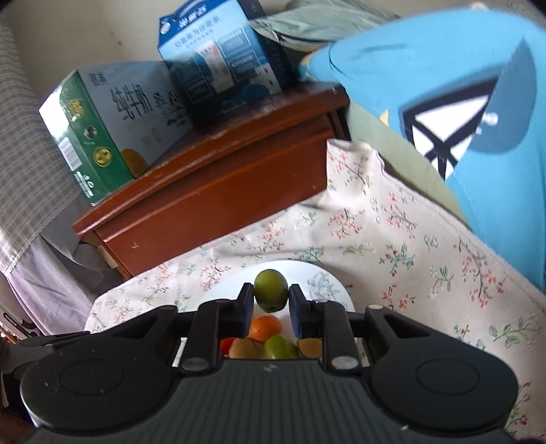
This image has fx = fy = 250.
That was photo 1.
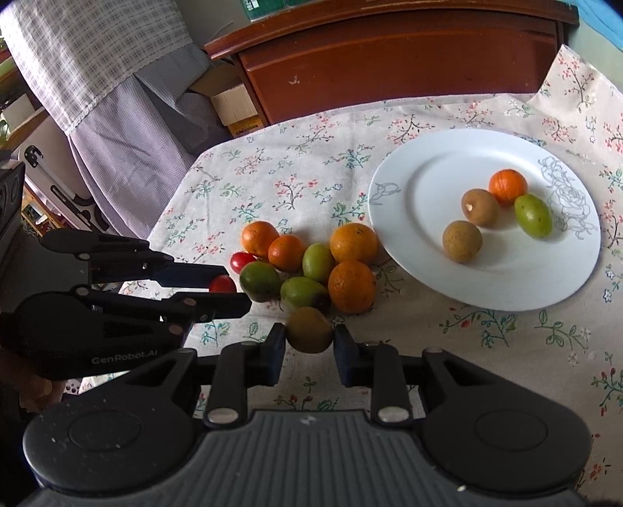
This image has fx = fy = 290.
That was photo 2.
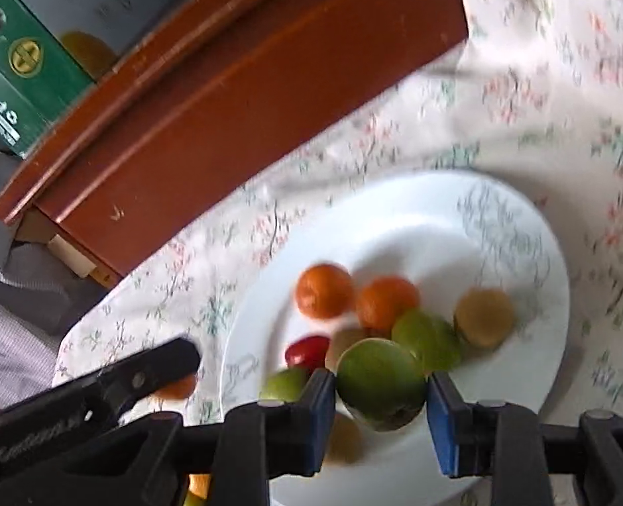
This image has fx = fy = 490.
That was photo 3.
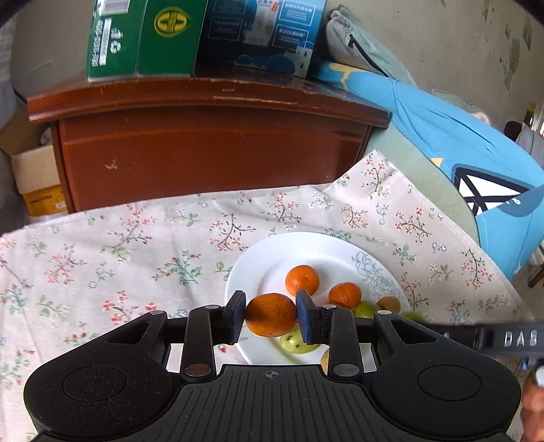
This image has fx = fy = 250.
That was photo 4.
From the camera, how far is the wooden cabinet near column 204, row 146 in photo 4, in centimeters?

~28.2 cm.

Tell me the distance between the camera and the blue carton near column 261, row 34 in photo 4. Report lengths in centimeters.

~38.4 cm.

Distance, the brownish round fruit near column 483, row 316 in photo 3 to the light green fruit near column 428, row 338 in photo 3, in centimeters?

~2.6 cm.

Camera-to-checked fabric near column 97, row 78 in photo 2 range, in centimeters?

~35.9 cm.

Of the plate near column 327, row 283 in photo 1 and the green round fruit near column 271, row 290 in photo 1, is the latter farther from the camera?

No.

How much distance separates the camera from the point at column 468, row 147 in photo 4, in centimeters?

~24.7 cm.

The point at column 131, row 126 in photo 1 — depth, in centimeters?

~33.8 cm.

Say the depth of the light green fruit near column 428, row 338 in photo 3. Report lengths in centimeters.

~20.8 cm.

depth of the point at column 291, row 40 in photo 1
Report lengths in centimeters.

~33.3 cm.

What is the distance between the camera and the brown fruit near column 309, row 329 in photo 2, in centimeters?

~14.0 cm.

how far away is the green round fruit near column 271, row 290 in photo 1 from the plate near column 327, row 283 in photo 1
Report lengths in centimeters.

~13.6 cm.

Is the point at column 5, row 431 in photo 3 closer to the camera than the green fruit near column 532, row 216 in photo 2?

Yes.

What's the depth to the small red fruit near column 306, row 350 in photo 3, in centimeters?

~25.4 cm.

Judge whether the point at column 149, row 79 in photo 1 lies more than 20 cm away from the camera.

Yes.

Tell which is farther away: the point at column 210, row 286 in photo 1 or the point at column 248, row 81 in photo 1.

The point at column 248, row 81 in photo 1.

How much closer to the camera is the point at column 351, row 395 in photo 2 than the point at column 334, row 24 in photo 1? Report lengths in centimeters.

14.3 cm.

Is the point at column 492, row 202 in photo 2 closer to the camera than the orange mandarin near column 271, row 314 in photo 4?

No.

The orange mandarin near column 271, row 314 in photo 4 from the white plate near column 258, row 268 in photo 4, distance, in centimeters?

~11.8 cm.

